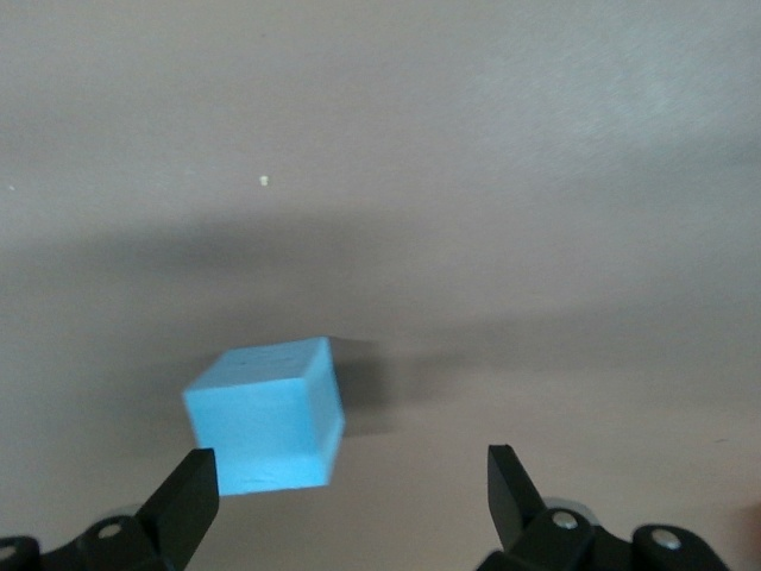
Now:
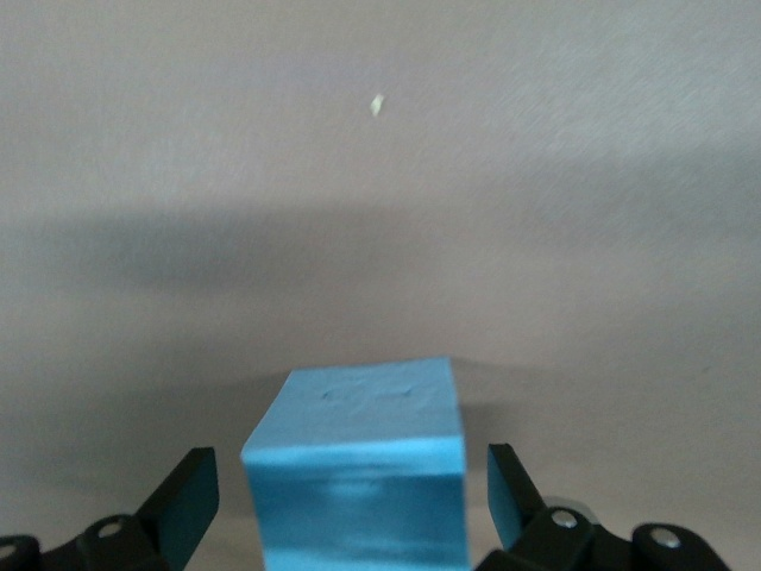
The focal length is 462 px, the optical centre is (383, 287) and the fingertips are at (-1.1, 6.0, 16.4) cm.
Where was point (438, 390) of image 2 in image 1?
[307, 355]
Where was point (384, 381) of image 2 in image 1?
[280, 352]
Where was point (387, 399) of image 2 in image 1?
[277, 361]
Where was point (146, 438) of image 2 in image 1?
[136, 400]
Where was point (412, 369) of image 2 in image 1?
[299, 344]
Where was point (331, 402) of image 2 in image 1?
[244, 365]
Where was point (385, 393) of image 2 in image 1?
[277, 358]
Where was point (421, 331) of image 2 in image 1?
[308, 320]
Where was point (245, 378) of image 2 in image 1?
[198, 356]
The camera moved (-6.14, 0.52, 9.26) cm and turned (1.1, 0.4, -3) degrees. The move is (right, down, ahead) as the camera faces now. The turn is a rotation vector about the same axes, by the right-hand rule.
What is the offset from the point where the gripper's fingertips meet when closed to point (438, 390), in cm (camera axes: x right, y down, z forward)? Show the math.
Match in image 1: (307, 355)
Lens distortion: small
Corrected for the turn = (307, 355) rotated by (-1.1, -0.4, 3) degrees = (300, 360)
Disparity in x = 300 - 438 = -138 px
Pixels from centre = 300 - 383 = -83 px
Depth = (focal length * move right - pixels from centre * move ahead) / disparity = (462 * (-6.14) - (-83) * 9.26) / (-138) = (-2836.68 - (-768.58)) / (-138) = -2068.1 / (-138) = 15.0 cm
Right of the camera = (x - centre x) * depth / focal length = (438 - 383) * 15.0 / 462 = 1.8 cm
Down from the camera = (y - centre y) * depth / focal length = (390 - 287) * 15.0 / 462 = 3.3 cm
Offset = (right, down, depth) - fingertips = (1.8, 3.3, 15.0) - (-1.1, 6.0, 16.4) = (2.9, -2.7, -1.4) cm
Between the fingers? no
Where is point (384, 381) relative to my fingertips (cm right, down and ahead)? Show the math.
Match in image 1: (280, 352)
Lens distortion: small
Corrected for the turn = (280, 352) rotated by (-1.1, -0.4, 3) degrees = (273, 356)
Disparity in x = 273 - 384 = -111 px
Pixels from centre = 273 - 383 = -110 px
Depth = (focal length * move right - pixels from centre * move ahead) / disparity = (462 * (-6.14) - (-110) * 9.26) / (-111) = (-2836.68 - (-1018.6)) / (-111) = -1818.08 / (-111) = 16.4 cm
Right of the camera = (x - centre x) * depth / focal length = (384 - 383) * 16.4 / 462 = 0.0 cm
Down from the camera = (y - centre y) * depth / focal length = (381 - 287) * 16.4 / 462 = 3.3 cm
Offset = (right, down, depth) - fingertips = (0.0, 3.3, 16.4) - (-1.1, 6.0, 16.4) = (1.1, -2.7, 0.0) cm
Between the fingers? no
